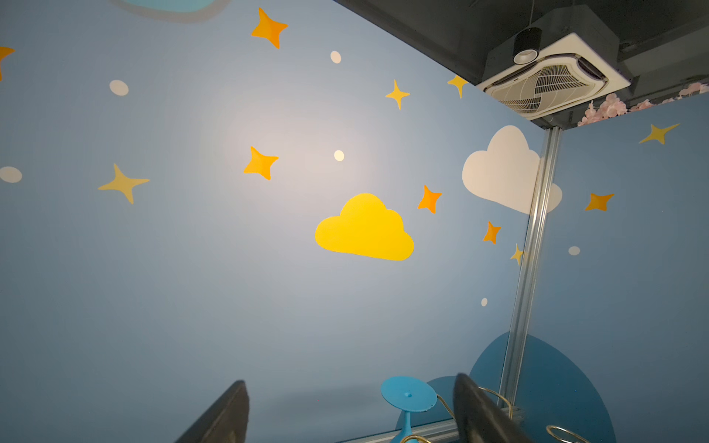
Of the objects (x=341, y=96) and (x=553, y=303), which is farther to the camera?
(x=553, y=303)

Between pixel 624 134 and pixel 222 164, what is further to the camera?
pixel 624 134

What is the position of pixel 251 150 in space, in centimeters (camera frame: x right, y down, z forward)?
(-16.8, -14.4, 42.4)

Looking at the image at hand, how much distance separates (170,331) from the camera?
15.98 inches

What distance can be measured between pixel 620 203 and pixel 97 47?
1064 mm

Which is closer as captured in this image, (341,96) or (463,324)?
(341,96)

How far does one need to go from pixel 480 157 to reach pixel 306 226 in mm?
481

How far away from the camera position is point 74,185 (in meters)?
0.338

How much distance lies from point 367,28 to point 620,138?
69.2 centimetres

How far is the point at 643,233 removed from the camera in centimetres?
58.4

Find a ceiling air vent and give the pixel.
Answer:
(552, 80)

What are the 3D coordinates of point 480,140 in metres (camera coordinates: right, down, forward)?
(0.334, -0.240, 0.633)

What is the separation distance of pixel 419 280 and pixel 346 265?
20.0cm

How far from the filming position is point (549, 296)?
0.728 meters

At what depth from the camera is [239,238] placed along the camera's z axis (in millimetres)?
433

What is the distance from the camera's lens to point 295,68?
1.434 feet

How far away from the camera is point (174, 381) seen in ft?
1.367

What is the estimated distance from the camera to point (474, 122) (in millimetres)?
617
